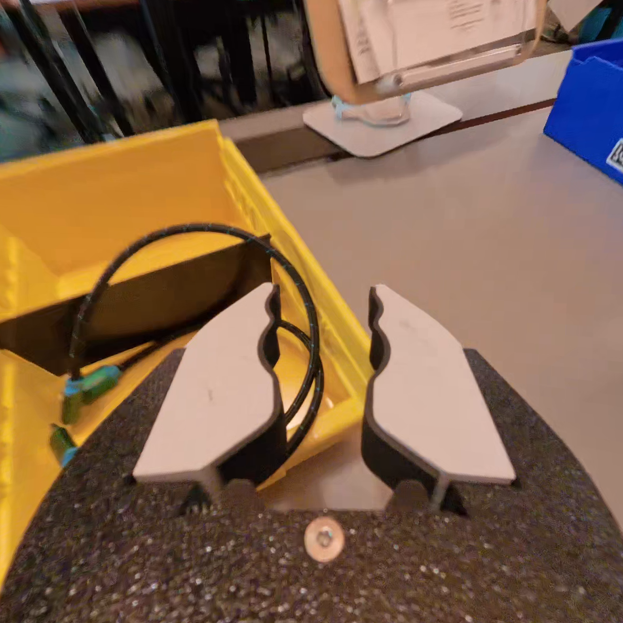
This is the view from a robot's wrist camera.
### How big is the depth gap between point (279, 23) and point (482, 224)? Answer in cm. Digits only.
270.8

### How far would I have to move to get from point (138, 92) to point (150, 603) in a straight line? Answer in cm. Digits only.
295.7

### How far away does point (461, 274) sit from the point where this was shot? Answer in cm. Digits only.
32.8

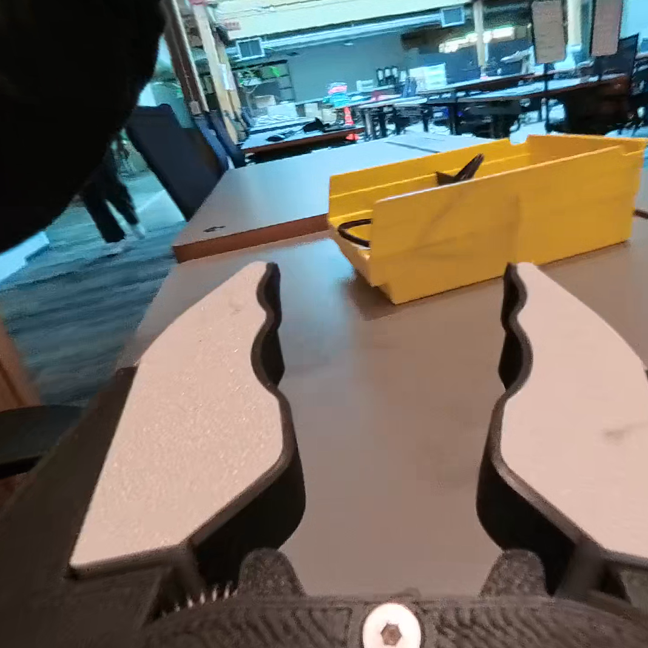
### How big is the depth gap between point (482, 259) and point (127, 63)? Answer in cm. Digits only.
6.4

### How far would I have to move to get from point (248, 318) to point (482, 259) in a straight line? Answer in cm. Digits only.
38.4

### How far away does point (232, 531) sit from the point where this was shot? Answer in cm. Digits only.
7.0

